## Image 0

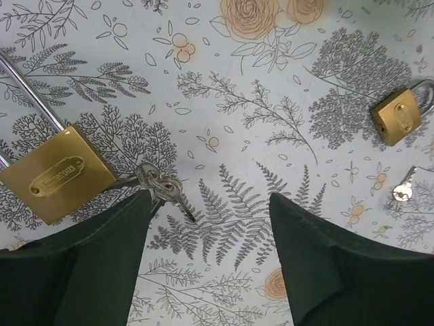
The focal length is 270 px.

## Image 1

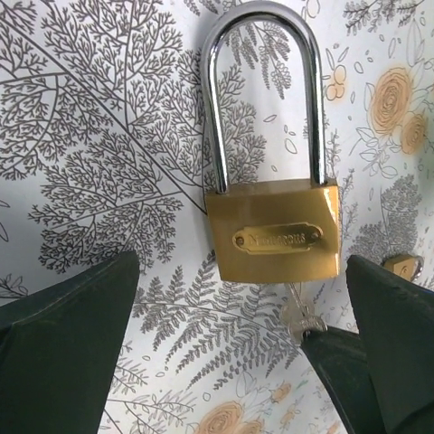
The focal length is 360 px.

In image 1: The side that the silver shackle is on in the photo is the right.
